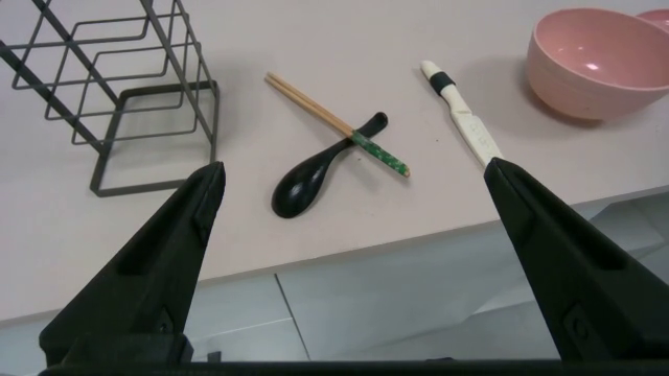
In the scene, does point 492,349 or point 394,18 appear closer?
point 394,18

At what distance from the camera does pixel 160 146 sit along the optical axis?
1.200 feet

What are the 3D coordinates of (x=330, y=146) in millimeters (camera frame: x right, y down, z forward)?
(-2, -43, 330)

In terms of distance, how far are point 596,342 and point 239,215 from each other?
278 millimetres

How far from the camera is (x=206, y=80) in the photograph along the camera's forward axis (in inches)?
16.45

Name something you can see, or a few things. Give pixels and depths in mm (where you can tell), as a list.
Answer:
- rack (115, 72)
- spoon (319, 180): 308 mm

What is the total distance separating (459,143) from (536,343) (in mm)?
864

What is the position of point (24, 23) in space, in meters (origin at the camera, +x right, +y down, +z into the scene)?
(-0.464, -0.252, 0.512)

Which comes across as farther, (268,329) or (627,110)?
(268,329)

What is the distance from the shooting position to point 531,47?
363 millimetres

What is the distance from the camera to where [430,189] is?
1.071 ft

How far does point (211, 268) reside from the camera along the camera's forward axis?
11.10 inches

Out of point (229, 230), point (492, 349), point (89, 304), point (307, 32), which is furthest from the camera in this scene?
point (492, 349)

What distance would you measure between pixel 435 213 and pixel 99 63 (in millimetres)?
477

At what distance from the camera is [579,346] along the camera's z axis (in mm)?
80

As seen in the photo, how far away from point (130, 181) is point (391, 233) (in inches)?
10.25

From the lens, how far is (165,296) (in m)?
0.08

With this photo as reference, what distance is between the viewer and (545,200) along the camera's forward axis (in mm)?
99
